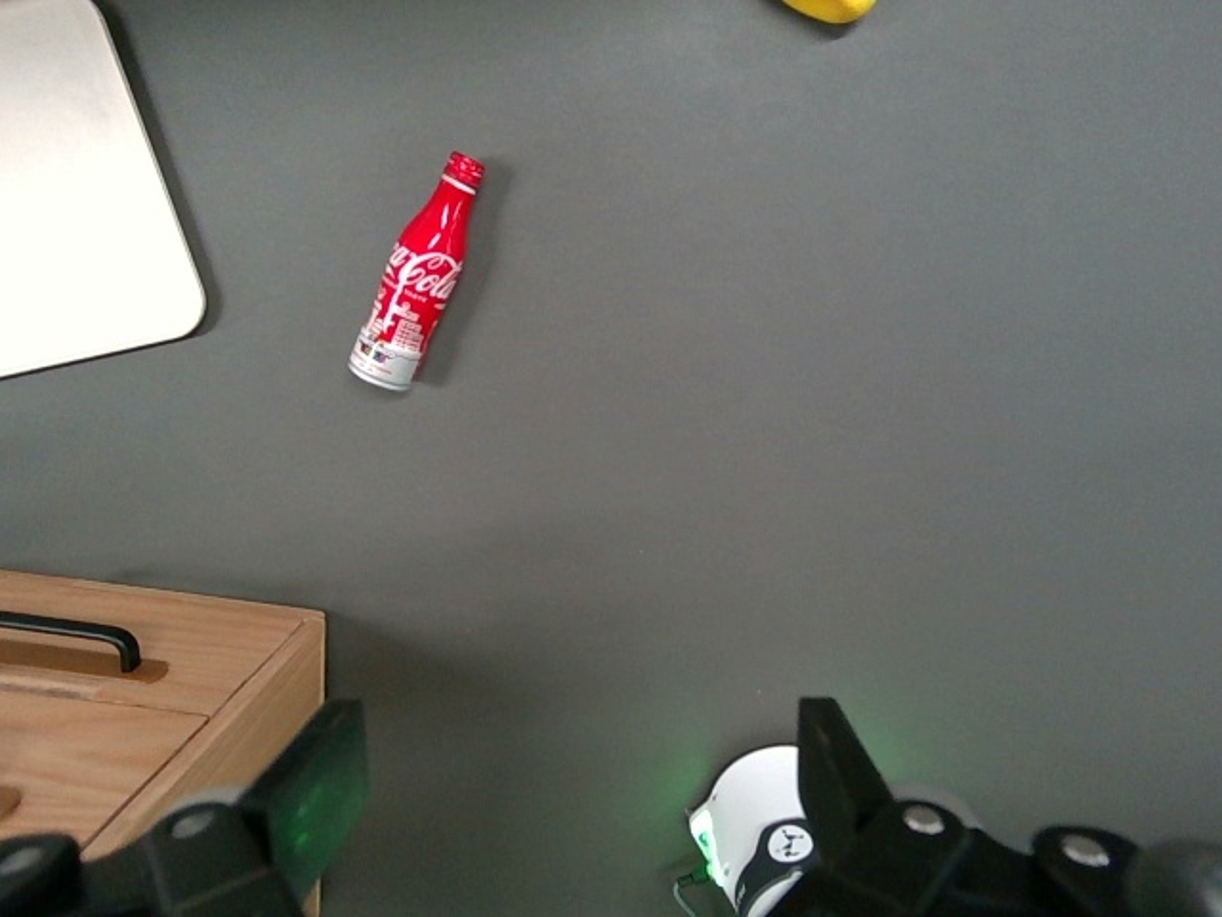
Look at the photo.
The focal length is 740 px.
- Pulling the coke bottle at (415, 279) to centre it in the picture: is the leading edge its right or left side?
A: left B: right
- B
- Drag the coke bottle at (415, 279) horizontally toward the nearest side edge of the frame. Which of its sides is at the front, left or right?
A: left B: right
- A
